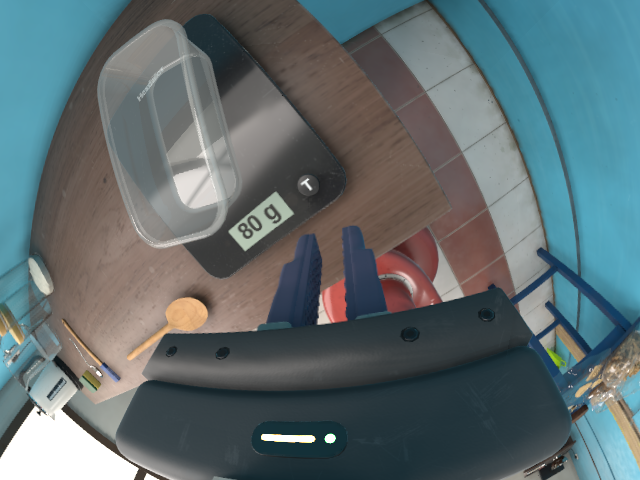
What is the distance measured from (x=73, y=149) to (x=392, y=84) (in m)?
1.00

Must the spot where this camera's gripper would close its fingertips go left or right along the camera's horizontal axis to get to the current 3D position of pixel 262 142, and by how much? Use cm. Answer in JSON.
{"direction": "left", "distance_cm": 5.3}

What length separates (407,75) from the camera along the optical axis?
808mm

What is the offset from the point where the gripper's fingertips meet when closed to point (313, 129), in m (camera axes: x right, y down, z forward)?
(-0.012, -0.089, 0.031)

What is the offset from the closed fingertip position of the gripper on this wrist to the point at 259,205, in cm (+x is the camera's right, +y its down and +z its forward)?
(-5.8, -3.2, 5.7)

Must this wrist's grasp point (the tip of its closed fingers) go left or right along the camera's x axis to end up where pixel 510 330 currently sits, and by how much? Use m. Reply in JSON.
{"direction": "right", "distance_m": 0.038}

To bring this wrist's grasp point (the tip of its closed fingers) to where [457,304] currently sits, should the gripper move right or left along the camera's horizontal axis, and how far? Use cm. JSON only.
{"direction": "right", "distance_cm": 2.9}

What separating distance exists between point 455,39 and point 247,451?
49.11 inches

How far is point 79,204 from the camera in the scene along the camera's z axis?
243 mm

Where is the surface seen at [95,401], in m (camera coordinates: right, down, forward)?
(-0.932, 0.671, 0.595)

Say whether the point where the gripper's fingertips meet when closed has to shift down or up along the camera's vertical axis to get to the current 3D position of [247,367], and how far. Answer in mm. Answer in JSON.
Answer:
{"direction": "down", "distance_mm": 30}

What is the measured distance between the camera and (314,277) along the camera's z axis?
122 millimetres

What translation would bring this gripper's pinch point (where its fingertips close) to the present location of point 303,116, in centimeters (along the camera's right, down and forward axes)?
(-2.1, -10.6, 4.2)

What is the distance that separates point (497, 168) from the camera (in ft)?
2.99

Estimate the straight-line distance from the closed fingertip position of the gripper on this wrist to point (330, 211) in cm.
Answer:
7.9

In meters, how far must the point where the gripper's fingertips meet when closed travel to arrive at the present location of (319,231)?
0.08

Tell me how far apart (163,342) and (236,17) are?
0.25m

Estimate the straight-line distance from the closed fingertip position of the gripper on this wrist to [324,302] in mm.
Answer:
646

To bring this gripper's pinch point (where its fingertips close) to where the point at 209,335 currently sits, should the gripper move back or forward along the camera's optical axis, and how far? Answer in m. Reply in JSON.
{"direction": "back", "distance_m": 0.082}

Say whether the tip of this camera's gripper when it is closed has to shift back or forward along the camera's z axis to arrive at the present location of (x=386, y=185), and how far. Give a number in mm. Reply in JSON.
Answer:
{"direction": "forward", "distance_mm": 60}
